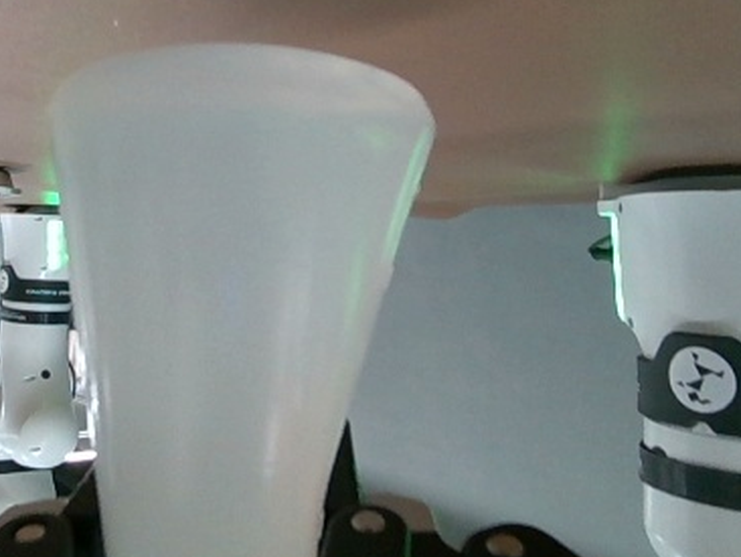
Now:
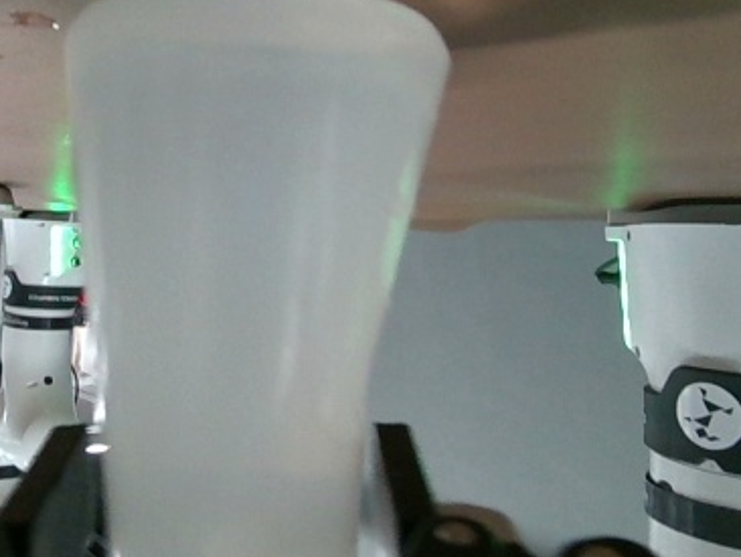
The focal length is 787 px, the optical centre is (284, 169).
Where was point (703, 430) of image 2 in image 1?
[695, 394]
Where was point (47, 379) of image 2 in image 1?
[45, 373]
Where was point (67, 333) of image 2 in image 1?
[64, 328]
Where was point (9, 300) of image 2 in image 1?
[6, 295]
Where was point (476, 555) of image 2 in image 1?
on the gripper
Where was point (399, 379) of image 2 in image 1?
[395, 375]
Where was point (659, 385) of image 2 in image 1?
[651, 353]
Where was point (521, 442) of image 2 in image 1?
[518, 434]
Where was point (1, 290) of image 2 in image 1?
out of view
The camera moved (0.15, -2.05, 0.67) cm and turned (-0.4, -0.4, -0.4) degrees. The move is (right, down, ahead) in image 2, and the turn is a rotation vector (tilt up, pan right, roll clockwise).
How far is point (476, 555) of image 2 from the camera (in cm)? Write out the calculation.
In image 1: it moves with the camera, so can't triangulate
Depth by eye: about 10.8 cm
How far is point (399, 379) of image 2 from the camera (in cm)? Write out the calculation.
In image 1: (395, 375)
Lens distortion: small
With the camera's turn undone = (395, 375) rotated by (0.4, 0.4, 0.4) degrees = (399, 370)
Parallax in y = 370 - 379 = -9 px, too small to triangulate
Depth by eye: about 170.3 cm
